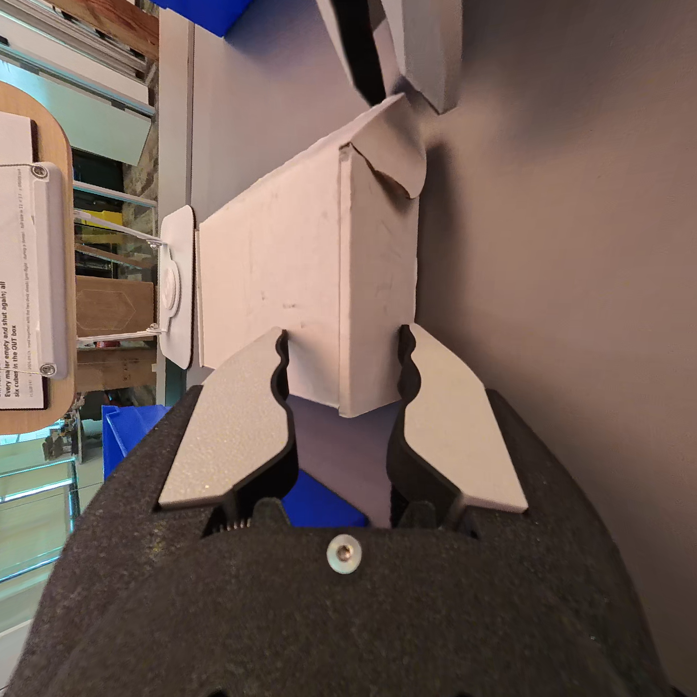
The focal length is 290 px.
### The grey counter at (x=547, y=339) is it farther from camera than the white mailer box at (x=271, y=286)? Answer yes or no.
no

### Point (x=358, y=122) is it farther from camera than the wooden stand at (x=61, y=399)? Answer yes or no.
no

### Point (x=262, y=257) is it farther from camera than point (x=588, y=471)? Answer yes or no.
yes

